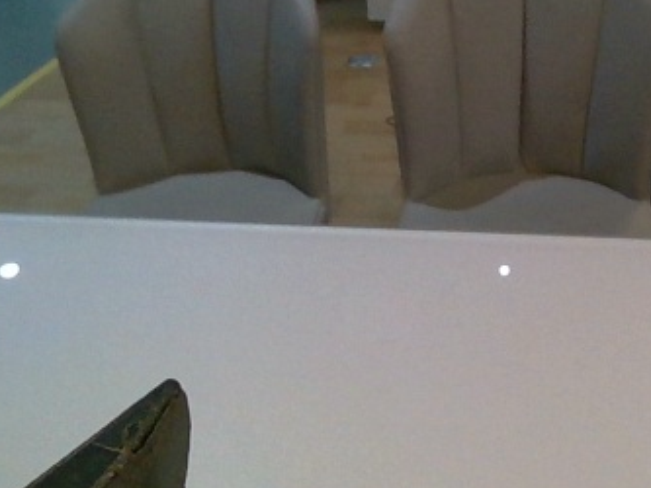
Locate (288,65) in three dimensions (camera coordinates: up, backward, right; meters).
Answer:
(0.262, -1.161, -0.051)

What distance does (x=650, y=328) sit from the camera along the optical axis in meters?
0.636

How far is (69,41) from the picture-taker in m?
1.185

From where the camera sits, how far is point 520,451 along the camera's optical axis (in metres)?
0.542

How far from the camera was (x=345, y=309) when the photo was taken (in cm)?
71.0

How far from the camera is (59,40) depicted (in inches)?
46.79

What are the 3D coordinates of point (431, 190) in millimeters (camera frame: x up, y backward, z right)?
(87, -1259, 174)

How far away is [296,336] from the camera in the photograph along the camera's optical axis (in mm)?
681

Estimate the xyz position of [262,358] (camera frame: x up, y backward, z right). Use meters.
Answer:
(-0.095, -0.663, -0.050)

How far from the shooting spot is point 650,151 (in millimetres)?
1125

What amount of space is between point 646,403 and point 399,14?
0.703 metres

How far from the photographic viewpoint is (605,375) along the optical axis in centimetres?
59.6

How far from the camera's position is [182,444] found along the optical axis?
0.102m
